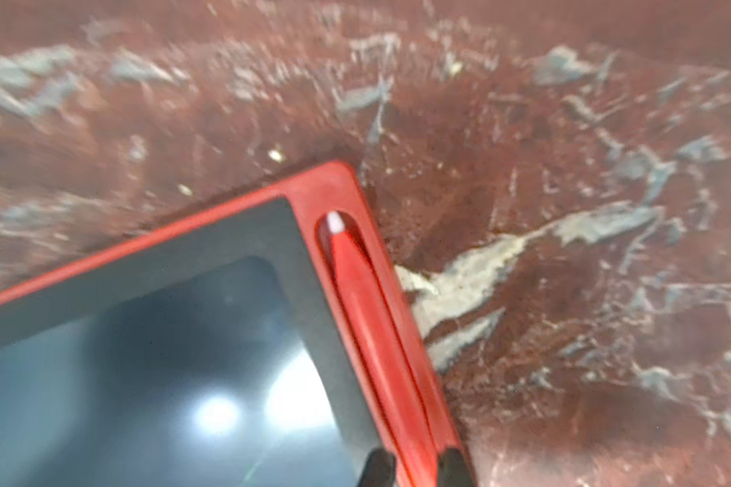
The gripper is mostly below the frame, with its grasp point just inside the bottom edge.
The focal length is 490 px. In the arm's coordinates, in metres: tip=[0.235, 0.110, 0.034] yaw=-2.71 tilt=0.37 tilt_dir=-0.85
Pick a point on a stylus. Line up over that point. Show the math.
Stylus: pixel (367, 323)
Where the gripper would land: (422, 425)
Offset right in the picture ≈ -0.012 m
Offset up in the picture ≈ 0.022 m
Picture right, in the arm's axes = (cos(yaw), sin(yaw)) = (cos(-2.71), sin(-2.71)) = (-0.908, -0.418)
Picture up, in the arm's axes = (-sin(yaw), cos(yaw)) = (0.418, -0.908)
Move = offset right × picture right + offset up × picture up = -0.012 × (-0.908, -0.418) + 0.022 × (0.418, -0.908) = (0.020, -0.015) m
Target = tip + move = (0.235, 0.110) + (0.020, -0.015) = (0.255, 0.095) m
Distance to move = √(0.020² + (-0.015)²) = 0.025 m
Lined up already (within 0.02 m)? 0.025 ≥ 0.02, so no
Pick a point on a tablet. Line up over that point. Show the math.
Tablet: pixel (66, 428)
Where the gripper would land: (422, 425)
Offset right in the picture ≈ -0.089 m
Offset up in the picture ≈ -0.007 m
Picture right, in the arm's axes = (cos(yaw), sin(yaw)) = (cos(-2.71), sin(-2.71)) = (-0.908, -0.418)
Picture up, in the arm's axes = (-sin(yaw), cos(yaw)) = (0.418, -0.908)
Move = offset right × picture right + offset up × picture up = -0.089 × (-0.908, -0.418) + (-0.007) × (0.418, -0.908) = (0.078, 0.044) m
Target = tip + move = (0.235, 0.110) + (0.078, 0.044) = (0.313, 0.154) m
Distance to move = √(0.078² + 0.044²) = 0.090 m
Lined up already (within 0.02 m)? 0.090 ≥ 0.02, so no
